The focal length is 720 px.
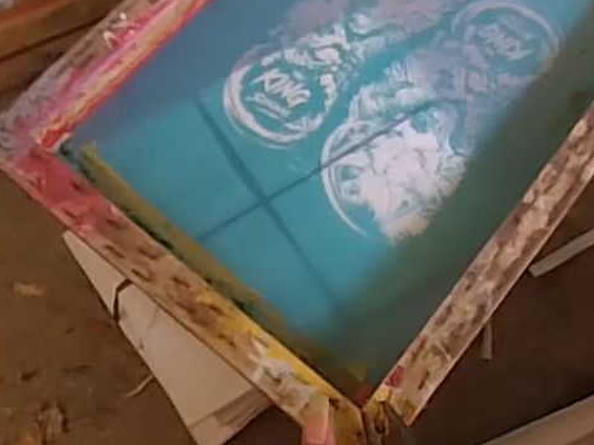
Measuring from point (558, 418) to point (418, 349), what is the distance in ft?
0.531

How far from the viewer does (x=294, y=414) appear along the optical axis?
1.503ft

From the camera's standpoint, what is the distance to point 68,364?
2.151 ft

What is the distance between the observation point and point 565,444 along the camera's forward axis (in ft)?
1.681

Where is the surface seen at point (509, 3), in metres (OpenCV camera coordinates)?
(0.178, -0.183, 0.581)

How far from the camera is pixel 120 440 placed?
2.094 feet

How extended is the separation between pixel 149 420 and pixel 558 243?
1.281 ft

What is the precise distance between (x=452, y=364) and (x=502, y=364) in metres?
0.170

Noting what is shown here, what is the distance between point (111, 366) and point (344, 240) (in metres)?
0.257

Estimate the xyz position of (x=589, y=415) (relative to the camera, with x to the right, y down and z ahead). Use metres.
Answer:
(0.218, 0.142, 0.531)

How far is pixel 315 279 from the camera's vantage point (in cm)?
52.4

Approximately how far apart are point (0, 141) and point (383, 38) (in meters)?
0.293

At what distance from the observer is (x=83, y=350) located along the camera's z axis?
658mm

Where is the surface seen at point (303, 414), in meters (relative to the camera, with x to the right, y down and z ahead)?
(0.006, 0.117, 0.456)

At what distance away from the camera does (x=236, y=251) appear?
53.1cm

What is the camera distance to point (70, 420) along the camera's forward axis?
2.106 ft

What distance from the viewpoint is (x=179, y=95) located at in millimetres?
566

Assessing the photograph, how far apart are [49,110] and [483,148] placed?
31.9cm
